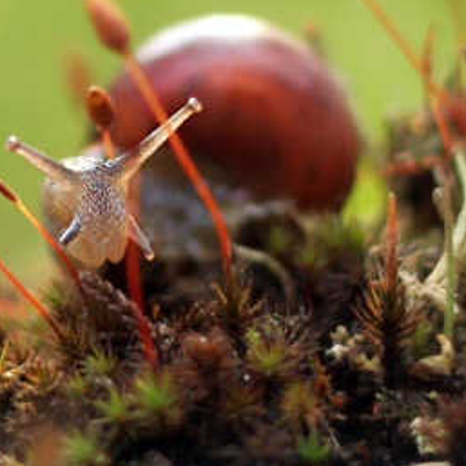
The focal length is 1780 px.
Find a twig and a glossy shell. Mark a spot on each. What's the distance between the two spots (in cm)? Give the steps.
Twig: pixel (461, 216), depth ≈ 11.1 cm
Glossy shell: pixel (249, 109), depth ≈ 11.9 cm
Gap in the image plane ≈ 1.4 cm
Depth gap = 11.9 - 11.1 = 0.8 cm
Distance = sqrt(gap in the image plane^2 + depth gap^2) = sqrt(1.4^2 + 0.8^2) = 1.6 cm
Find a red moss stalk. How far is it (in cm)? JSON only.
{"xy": [120, 44], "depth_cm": 11.4}
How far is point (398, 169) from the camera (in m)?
0.126
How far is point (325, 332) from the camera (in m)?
0.106
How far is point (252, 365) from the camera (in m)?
0.101
